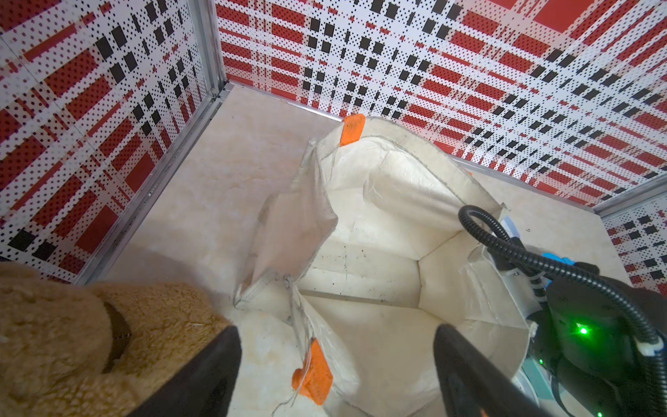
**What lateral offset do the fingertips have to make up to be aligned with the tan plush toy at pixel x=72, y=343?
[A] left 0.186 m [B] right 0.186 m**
A

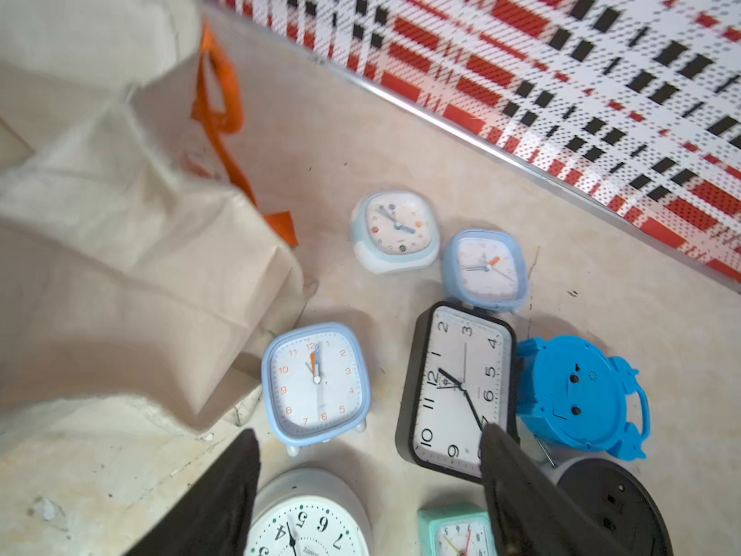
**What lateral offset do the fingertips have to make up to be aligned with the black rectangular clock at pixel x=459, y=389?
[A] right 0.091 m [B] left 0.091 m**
A

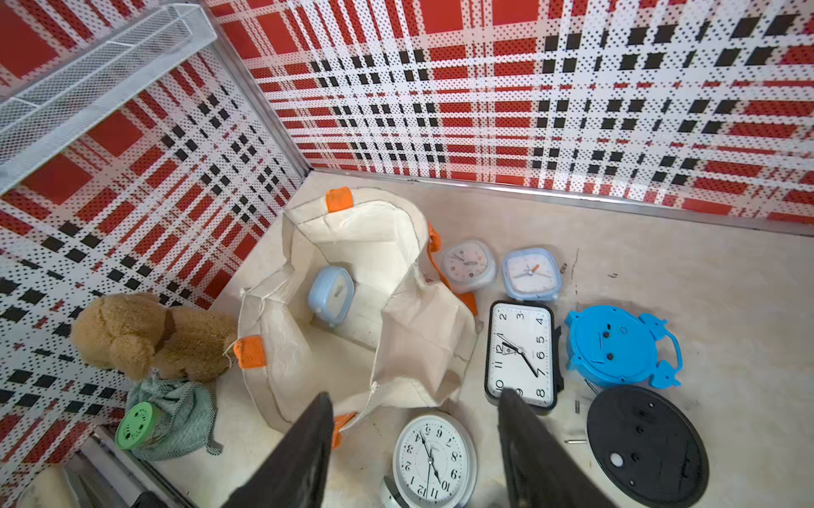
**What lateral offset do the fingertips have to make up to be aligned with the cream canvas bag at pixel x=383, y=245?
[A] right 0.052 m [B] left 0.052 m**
B

